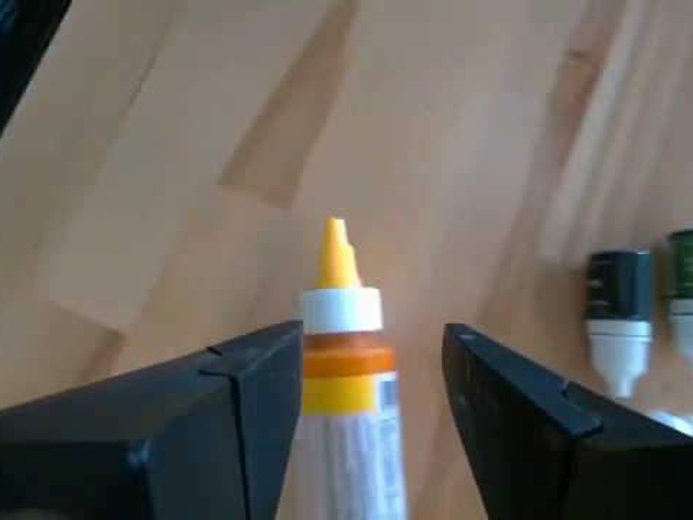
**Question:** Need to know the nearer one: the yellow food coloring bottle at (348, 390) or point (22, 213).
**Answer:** the yellow food coloring bottle at (348, 390)

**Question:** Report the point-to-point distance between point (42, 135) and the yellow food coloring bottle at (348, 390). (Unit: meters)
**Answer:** 0.175 m

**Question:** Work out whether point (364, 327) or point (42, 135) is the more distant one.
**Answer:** point (42, 135)

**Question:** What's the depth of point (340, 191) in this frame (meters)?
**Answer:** 0.185 m

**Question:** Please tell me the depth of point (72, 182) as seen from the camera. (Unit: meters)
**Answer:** 0.196 m

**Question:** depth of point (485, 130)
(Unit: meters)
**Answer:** 0.184 m

